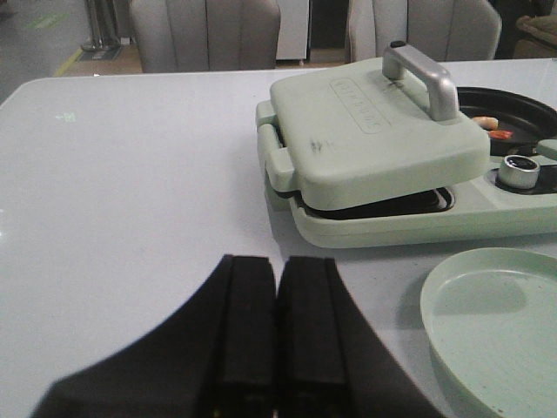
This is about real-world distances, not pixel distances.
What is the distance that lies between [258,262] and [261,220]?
349 mm

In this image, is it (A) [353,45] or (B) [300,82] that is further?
(A) [353,45]

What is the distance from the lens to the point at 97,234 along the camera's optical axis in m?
0.442

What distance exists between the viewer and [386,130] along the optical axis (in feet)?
1.280

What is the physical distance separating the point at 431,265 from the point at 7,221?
43.7 cm

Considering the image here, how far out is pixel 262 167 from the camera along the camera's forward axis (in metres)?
0.466

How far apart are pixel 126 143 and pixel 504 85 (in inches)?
27.46

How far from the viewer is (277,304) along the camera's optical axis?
0.318ft

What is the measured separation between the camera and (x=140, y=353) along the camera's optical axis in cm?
7.2

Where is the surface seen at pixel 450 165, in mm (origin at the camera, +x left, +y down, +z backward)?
(-141, -20, -353)

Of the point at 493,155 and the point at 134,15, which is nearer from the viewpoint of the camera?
the point at 493,155

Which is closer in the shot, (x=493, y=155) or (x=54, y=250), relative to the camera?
(x=54, y=250)

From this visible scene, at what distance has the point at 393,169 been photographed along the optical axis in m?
0.350

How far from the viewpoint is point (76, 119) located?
2.237 ft

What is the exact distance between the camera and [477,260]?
1.275 ft

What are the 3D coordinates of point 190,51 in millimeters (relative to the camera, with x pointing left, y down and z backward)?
(319, -493, -1533)

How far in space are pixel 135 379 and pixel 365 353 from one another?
0.040 m
